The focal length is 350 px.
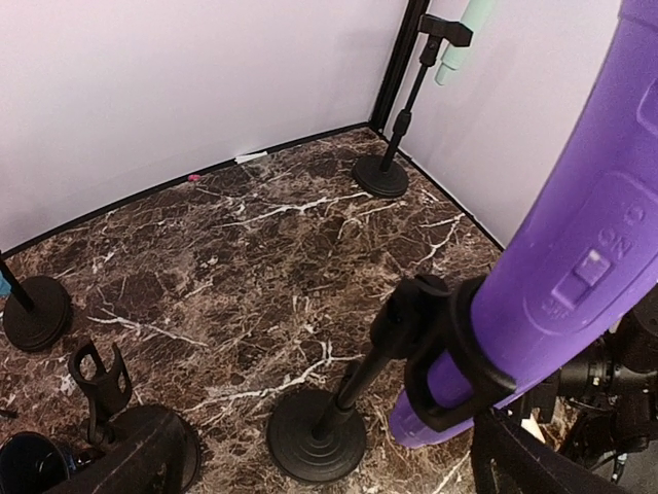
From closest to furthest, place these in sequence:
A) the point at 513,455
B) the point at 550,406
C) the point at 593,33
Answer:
the point at 513,455
the point at 550,406
the point at 593,33

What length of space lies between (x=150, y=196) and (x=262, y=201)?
0.189m

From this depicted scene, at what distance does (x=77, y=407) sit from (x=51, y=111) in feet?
1.231

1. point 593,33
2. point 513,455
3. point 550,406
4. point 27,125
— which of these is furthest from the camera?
point 593,33

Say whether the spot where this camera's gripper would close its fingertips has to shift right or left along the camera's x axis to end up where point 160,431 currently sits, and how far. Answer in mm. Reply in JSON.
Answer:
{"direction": "left", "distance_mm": 45}

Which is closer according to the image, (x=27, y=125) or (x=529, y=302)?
(x=529, y=302)

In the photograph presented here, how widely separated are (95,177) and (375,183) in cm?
47.8

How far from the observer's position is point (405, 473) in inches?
13.78

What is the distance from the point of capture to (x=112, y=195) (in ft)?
1.688

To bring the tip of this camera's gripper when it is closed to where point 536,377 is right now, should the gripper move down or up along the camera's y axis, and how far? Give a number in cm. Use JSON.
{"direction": "up", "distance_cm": 1.9}

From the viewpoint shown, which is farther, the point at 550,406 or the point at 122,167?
the point at 122,167

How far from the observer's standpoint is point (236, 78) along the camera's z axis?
20.12 inches

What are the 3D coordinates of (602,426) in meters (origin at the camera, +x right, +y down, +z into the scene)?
(0.426, 0.268, 0.365)

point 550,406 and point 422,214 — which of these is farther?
point 422,214

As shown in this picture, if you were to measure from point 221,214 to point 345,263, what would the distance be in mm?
206

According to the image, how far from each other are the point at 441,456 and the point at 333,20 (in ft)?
2.240

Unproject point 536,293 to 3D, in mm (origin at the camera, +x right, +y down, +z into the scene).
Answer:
(48, 10, 69)

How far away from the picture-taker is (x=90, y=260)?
0.438m

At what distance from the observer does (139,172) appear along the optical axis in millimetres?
522

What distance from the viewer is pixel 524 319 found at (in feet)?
0.237

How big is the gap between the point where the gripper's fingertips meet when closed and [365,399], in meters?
0.339

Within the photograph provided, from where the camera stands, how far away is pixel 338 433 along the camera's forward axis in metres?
0.355

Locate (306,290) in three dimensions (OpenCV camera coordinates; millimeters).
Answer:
(-19, 57, 480)

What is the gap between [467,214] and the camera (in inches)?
26.82

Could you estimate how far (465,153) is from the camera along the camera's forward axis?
2.217 ft

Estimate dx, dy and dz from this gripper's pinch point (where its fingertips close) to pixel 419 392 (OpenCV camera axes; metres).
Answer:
(0.031, -0.006, 0.015)

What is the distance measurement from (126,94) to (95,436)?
0.428 metres
